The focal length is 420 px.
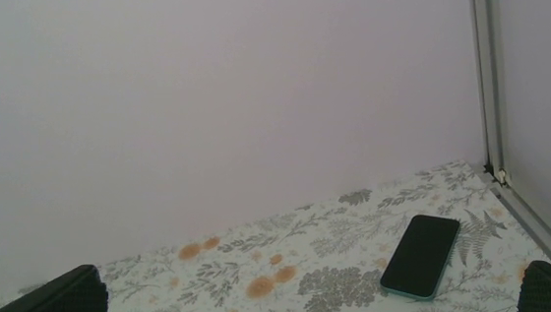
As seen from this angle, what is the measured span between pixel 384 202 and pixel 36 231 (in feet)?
1.938

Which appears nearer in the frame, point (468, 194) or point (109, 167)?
point (468, 194)

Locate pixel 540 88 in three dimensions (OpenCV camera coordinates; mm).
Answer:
(335, -85, 504)

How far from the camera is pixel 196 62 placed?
24.14 inches

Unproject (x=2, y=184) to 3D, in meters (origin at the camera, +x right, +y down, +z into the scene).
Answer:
(-0.433, 0.045, 0.704)

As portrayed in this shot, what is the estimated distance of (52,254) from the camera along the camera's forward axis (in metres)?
0.782

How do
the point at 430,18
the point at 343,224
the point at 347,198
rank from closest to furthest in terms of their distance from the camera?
the point at 430,18
the point at 343,224
the point at 347,198

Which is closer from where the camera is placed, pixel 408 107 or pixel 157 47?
pixel 157 47

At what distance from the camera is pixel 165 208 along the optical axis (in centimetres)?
74.0

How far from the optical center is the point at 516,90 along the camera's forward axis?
573mm

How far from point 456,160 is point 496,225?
17.5 cm

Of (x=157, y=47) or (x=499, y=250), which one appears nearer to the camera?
(x=499, y=250)

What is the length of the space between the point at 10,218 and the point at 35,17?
351mm

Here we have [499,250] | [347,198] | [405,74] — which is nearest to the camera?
[499,250]

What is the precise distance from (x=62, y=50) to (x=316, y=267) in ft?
1.536

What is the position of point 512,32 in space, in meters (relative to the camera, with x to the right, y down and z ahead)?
(0.318, -0.165, 0.537)

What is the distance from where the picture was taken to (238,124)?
2.182 feet

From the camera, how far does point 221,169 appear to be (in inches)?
27.79

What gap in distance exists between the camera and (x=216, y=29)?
590 millimetres

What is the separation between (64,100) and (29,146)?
10.1cm

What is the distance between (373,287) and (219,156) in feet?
1.020

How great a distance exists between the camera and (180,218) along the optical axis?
2.469 feet

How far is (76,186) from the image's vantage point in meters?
0.711
